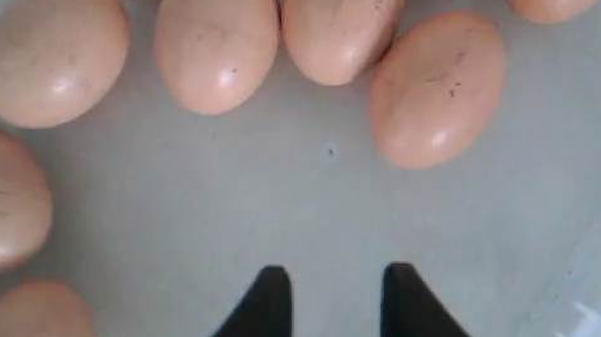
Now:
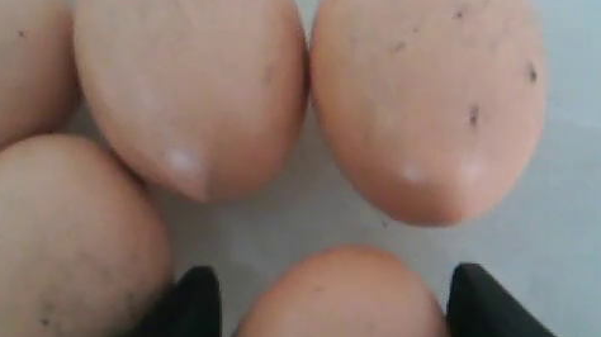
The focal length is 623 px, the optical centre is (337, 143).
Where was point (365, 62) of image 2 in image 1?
out of view
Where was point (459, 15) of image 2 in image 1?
out of view
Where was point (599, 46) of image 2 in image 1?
out of view
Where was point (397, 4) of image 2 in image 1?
out of view
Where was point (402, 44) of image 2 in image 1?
out of view
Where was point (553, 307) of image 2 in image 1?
[570, 96]
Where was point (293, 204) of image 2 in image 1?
out of view
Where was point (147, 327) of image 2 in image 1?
on the gripper
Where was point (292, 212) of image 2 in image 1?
[448, 3]
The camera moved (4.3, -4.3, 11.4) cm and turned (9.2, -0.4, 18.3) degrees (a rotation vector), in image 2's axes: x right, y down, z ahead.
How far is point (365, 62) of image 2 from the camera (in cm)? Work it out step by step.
In image 1: out of view, so can't triangulate
Depth ~ 9.9 cm
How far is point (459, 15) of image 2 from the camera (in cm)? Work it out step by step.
In image 1: out of view, so can't triangulate
Depth ~ 9.5 cm
